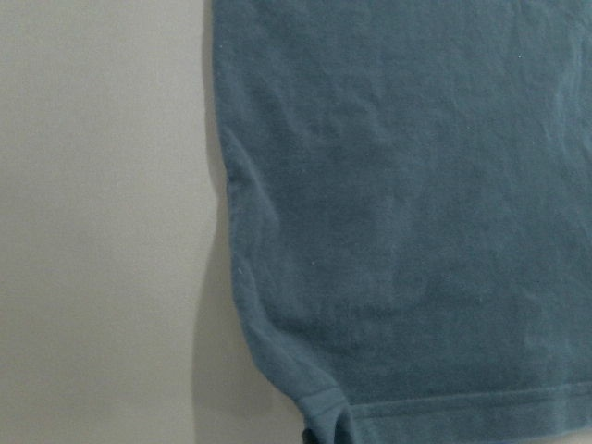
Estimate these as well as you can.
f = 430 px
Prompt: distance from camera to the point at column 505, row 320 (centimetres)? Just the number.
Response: 21.5

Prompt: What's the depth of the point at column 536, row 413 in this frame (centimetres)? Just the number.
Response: 20.7

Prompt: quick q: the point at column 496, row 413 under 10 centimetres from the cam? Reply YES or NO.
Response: NO

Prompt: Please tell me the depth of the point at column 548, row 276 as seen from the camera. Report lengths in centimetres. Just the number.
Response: 22.9

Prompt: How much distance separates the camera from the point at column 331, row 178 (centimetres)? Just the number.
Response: 20.5

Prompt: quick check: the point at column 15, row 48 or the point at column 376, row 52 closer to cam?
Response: point at column 15, row 48

